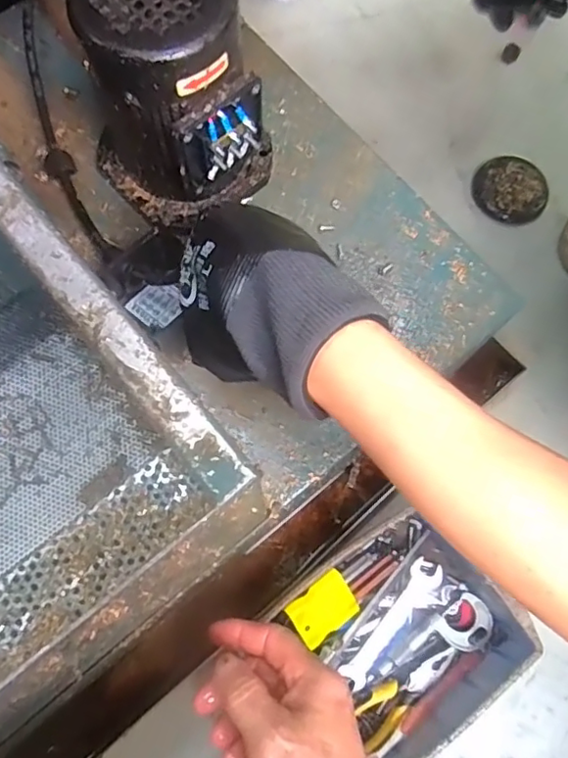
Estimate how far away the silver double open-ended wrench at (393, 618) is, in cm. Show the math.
Opposite edges: (440, 565), (354, 687)
Physical size across the view: about 15.8 cm
Size in pixels = sqrt((440 - 354)^2 + (687 - 565)^2) = 149 px
Focal length: about 580 px
Depth = focal length * physical size / size in pixels = 580 * 15.8 / 149 = 61.5 cm
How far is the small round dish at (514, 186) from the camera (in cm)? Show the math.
Opposite edges: (470, 190), (549, 190)
Physical size across the view: about 10.2 cm
Size in pixels = 549 - 470 = 79 px
Depth = focal length * physical size / size in pixels = 580 * 10.2 / 79 = 74.9 cm
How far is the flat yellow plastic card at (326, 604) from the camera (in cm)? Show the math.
Opposite edges: (296, 631), (349, 586)
Physical size across the view: about 7.0 cm
Size in pixels = sqrt((349 - 296)^2 + (631 - 586)^2) = 70 px
Depth = focal length * physical size / size in pixels = 580 * 7.0 / 70 = 58.0 cm
